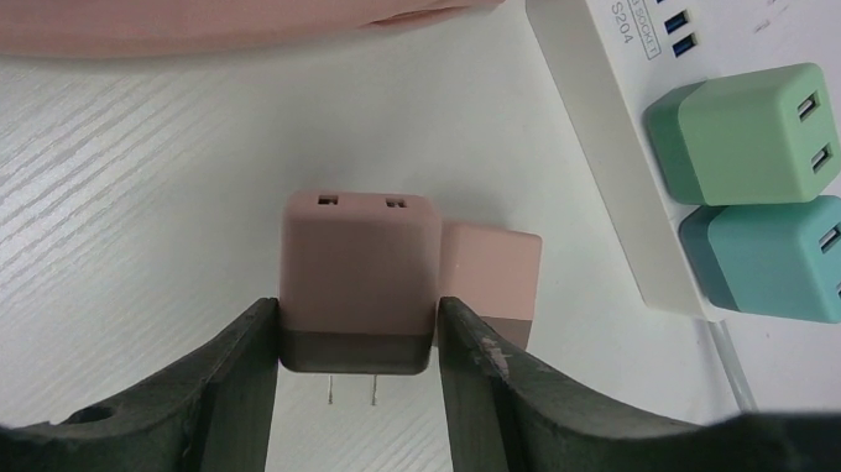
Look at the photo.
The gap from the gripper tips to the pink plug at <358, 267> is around 19 millimetres.
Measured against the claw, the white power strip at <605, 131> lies right.
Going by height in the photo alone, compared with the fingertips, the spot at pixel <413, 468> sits lower.
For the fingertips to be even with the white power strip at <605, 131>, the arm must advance 88 millimetres.
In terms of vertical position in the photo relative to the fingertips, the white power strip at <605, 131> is further up.
